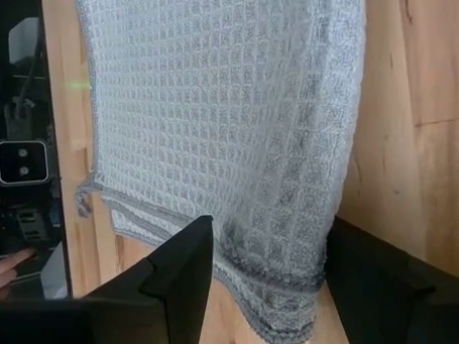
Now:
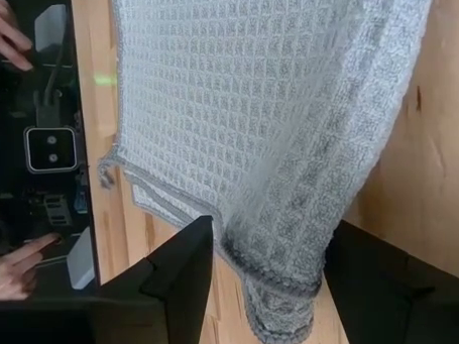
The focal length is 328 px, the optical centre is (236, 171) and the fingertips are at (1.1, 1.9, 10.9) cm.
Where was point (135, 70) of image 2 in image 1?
[109, 96]
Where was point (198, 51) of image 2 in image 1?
[167, 69]
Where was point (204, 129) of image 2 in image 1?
[177, 143]
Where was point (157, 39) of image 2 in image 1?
[128, 63]
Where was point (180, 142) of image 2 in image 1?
[155, 159]
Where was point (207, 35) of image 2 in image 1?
[174, 52]
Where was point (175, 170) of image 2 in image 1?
[151, 188]
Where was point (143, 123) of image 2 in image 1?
[119, 146]
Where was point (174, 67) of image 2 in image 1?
[145, 86]
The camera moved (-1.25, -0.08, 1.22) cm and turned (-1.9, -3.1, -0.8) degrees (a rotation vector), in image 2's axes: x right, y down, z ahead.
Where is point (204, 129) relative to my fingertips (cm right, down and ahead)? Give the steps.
In image 1: (177, 143)
Lens distortion: small
Without the rotation = (177, 143) rotated by (1.9, 3.1, 0.8) degrees = (195, 132)
Shift in x = 195 − 204 = -9 px, too small to triangulate
Depth by eye ≈ 16.2 cm
Right of the camera = (x − centre x) × depth ÷ focal length = (204 − 236) × 16.2 ÷ 328 = -1.6 cm
Down from the camera = (y − centre y) × depth ÷ focal length = (129 − 171) × 16.2 ÷ 328 = -2.1 cm
Offset = (right, down, depth) − fingertips = (-1.6, -2.1, 16.2) − (1.1, 1.9, 10.9) = (-2.7, -4.0, 5.3) cm
Between the fingers? no
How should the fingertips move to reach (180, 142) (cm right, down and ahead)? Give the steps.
In image 1: (155, 159)
Lens distortion: small
Without the rotation = (155, 159) rotated by (1.9, 3.1, 0.8) degrees = (174, 147)
Shift in x = 174 − 180 = -6 px, too small to triangulate
Depth by eye ≈ 18.1 cm
Right of the camera = (x − centre x) × depth ÷ focal length = (180 − 236) × 18.1 ÷ 328 = -3.1 cm
Down from the camera = (y − centre y) × depth ÷ focal length = (142 − 171) × 18.1 ÷ 328 = -1.6 cm
Offset = (right, down, depth) − fingertips = (-3.1, -1.6, 18.1) − (1.1, 1.9, 10.9) = (-4.2, -3.5, 7.2) cm
Between the fingers? no
